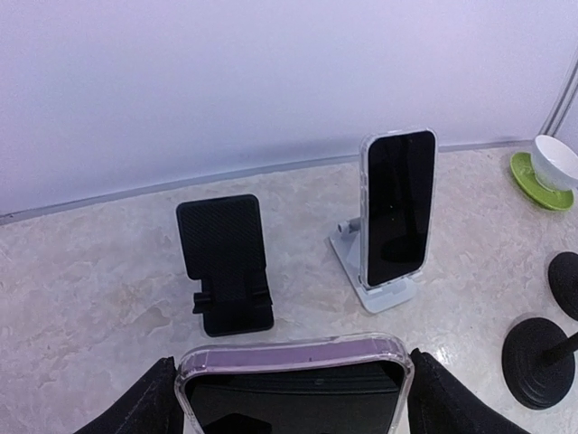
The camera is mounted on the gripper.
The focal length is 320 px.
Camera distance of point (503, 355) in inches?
10.8in.
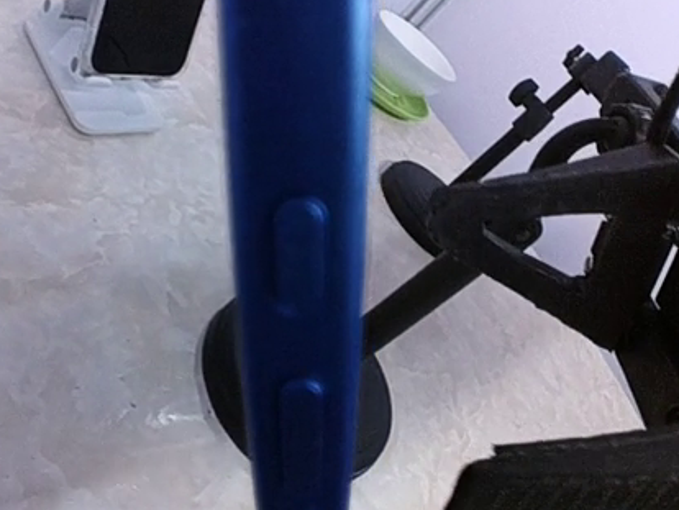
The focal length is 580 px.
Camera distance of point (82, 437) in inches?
8.0in.
